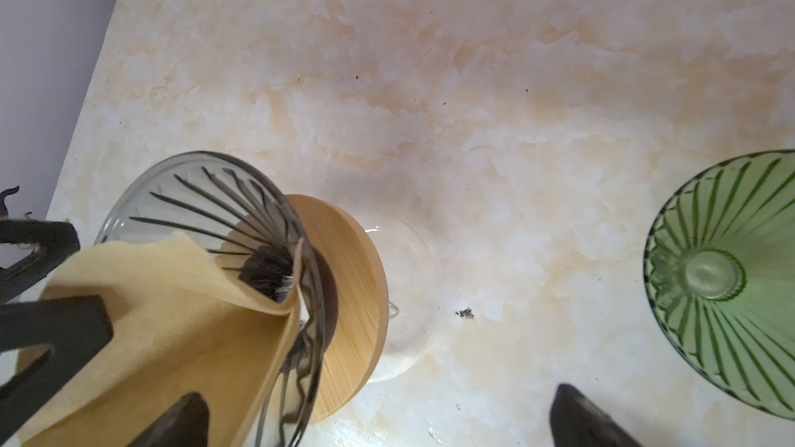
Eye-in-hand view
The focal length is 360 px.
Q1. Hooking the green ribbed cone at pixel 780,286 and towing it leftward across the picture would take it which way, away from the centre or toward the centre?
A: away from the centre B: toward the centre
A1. B

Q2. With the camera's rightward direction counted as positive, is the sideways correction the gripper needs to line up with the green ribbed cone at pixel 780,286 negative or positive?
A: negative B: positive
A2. B

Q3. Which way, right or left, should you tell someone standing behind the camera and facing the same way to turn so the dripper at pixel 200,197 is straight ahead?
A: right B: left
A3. B

